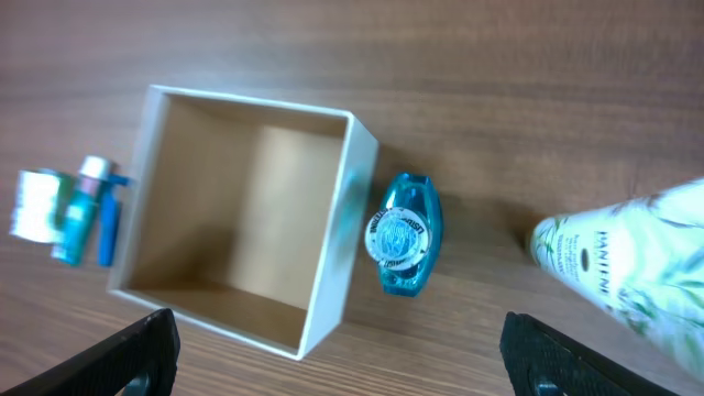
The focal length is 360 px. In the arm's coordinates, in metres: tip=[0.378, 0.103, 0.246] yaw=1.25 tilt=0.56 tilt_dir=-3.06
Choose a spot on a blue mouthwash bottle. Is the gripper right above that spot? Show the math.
Blue mouthwash bottle: pixel (404, 227)
Going straight down, the gripper lands at: (399, 272)
Error right in the image ≈ 0.007 m
Error up in the image ≈ 0.027 m
Image right, in the arm's axes = (cos(yaw), sin(yaw)) = (cos(1.25), sin(1.25)) = (0.315, 0.949)
Image up, in the arm's axes = (-sin(yaw), cos(yaw)) = (-0.949, 0.315)
Move = error right × image right + error up × image up = 0.007 × (0.315, 0.949) + 0.027 × (-0.949, 0.315) = (-0.023, 0.015) m
Target = tip + move = (0.378, 0.103) + (-0.023, 0.015) = (0.355, 0.118) m
Distance to move = √((-0.023)² + 0.015²) = 0.027 m
Lined up (within 0.02 m)? 0.027 ≥ 0.02, so no
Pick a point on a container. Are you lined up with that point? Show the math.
Container: pixel (245, 205)
Going straight down, the gripper lands at: (399, 272)
Error right in the image ≈ -0.182 m
Error up in the image ≈ 0.050 m
Image right, in the arm's axes = (cos(yaw), sin(yaw)) = (cos(1.25), sin(1.25)) = (0.315, 0.949)
Image up, in the arm's axes = (-sin(yaw), cos(yaw)) = (-0.949, 0.315)
Move = error right × image right + error up × image up = -0.182 × (0.315, 0.949) + 0.050 × (-0.949, 0.315) = (-0.105, -0.157) m
Target = tip + move = (0.378, 0.103) + (-0.105, -0.157) = (0.273, -0.054) m
Distance to move = √((-0.105)² + (-0.157)²) = 0.189 m
Lined up (within 0.02 m)? 0.189 ≥ 0.02, so no
